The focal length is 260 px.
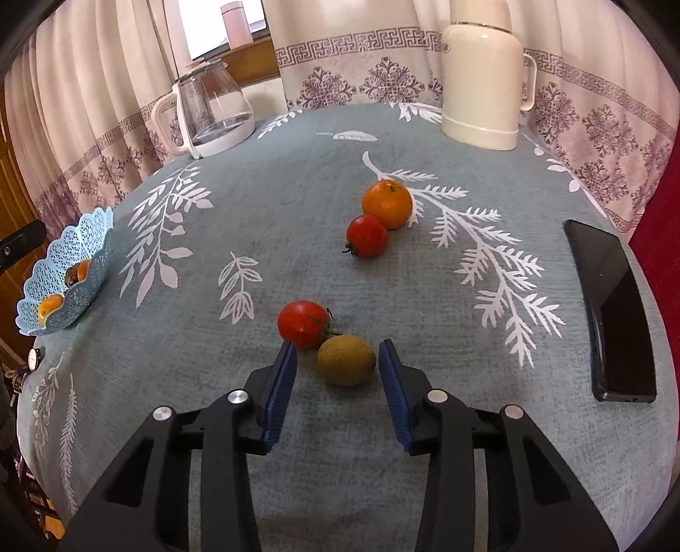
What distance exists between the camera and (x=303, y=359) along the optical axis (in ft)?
0.457

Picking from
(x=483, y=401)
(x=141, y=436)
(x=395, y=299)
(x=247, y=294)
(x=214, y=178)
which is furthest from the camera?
(x=214, y=178)

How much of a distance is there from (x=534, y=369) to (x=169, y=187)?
1.670 feet

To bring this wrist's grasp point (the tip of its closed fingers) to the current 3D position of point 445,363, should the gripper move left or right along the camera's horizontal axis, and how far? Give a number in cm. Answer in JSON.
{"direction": "right", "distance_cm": 5.5}

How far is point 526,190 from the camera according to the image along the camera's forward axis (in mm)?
211

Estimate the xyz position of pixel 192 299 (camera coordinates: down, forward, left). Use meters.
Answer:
(0.016, 0.183, 0.114)

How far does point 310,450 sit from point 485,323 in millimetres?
116

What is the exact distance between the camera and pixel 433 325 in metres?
0.140

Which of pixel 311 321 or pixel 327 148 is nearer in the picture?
pixel 311 321

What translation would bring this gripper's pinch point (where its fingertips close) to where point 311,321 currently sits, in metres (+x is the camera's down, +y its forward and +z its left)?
(-0.015, 0.004, 0.014)

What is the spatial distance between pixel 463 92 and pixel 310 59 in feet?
1.231

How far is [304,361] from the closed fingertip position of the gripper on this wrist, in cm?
2.3

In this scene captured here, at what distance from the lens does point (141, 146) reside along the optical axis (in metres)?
0.585

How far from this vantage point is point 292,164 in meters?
0.304

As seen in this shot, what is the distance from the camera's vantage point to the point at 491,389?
10.8cm

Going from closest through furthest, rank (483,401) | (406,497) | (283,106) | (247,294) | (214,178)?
(406,497) → (483,401) → (247,294) → (214,178) → (283,106)

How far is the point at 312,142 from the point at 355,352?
12.93 inches

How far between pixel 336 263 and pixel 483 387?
0.124 metres

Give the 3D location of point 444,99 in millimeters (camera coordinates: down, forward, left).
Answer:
(-268, 296, -158)

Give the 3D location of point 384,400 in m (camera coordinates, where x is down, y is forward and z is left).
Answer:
(0.059, 0.117, -0.023)

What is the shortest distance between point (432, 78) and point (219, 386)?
62.9 centimetres

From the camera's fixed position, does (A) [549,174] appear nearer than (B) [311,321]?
No

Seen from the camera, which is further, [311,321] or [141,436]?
[311,321]

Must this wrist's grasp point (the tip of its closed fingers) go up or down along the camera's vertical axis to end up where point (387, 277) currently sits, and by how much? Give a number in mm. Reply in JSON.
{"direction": "up", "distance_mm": 38}

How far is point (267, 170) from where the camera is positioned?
0.307m

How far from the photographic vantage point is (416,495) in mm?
83

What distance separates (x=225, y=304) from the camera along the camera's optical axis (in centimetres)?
17.4
